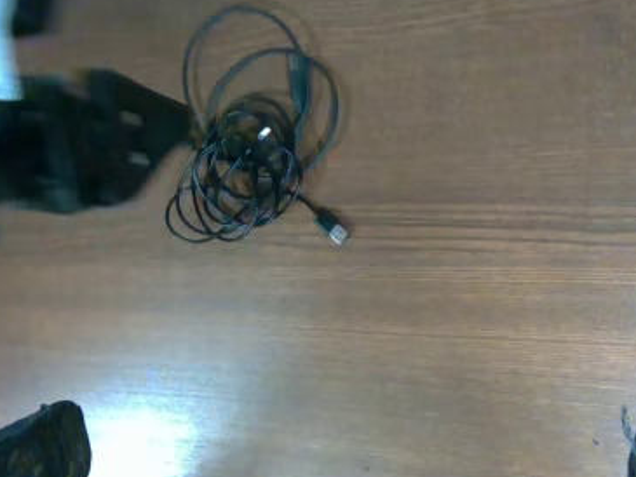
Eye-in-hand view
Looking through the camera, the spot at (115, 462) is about 589 millimeters away.
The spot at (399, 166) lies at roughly 452 millimeters from the camera.
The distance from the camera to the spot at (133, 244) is 568 millimeters.
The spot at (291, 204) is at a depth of 494 millimeters.
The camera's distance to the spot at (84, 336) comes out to 600 millimeters.
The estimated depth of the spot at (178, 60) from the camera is 538 millimeters.
